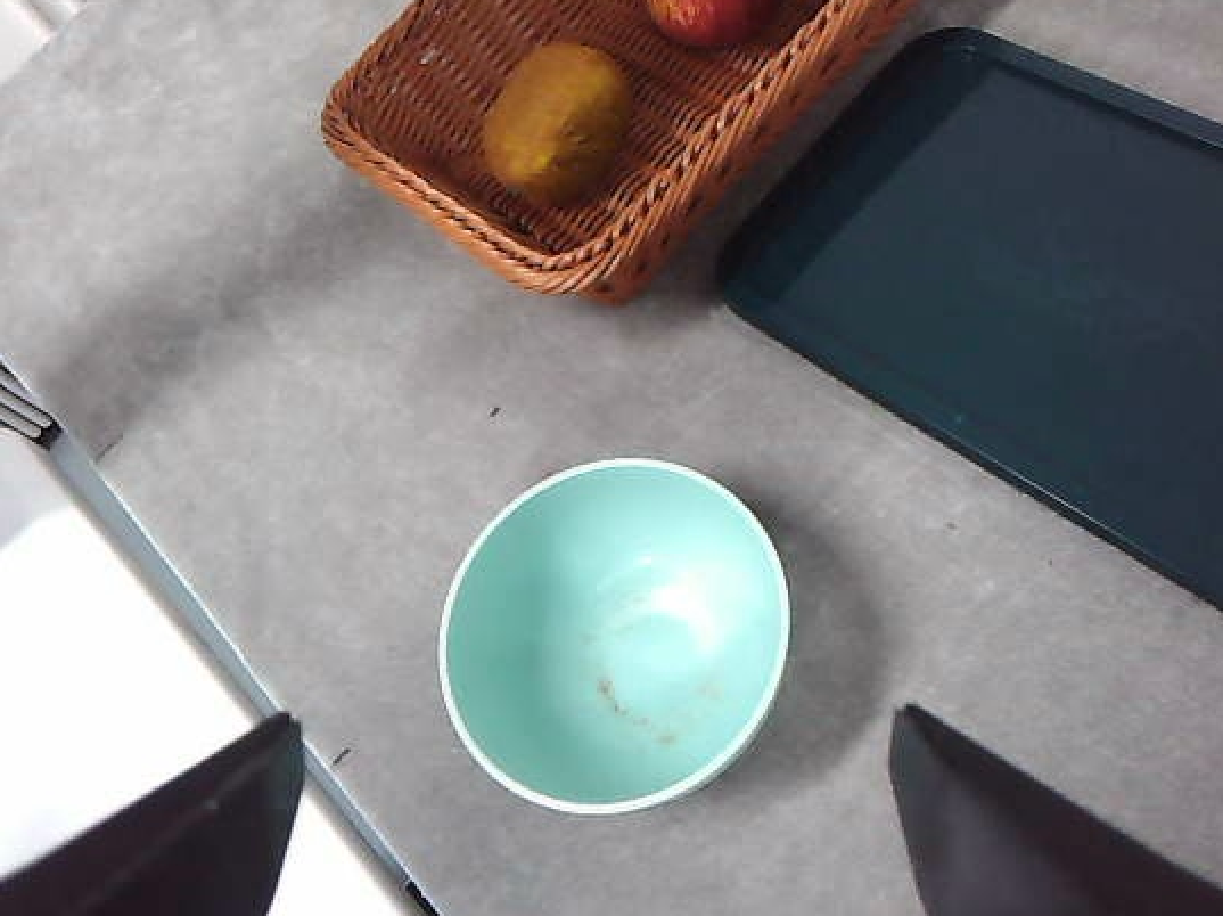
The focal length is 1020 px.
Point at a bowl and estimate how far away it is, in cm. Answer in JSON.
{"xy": [616, 618], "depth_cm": 39.3}
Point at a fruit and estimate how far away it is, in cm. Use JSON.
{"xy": [556, 124], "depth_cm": 44.0}
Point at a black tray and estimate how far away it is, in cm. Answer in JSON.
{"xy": [1046, 260], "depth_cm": 39.7}
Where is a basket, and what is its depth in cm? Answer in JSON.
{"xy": [404, 112], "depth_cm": 50.2}
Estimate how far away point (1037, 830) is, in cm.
9.0
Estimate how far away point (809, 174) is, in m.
0.450
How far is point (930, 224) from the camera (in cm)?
42.0
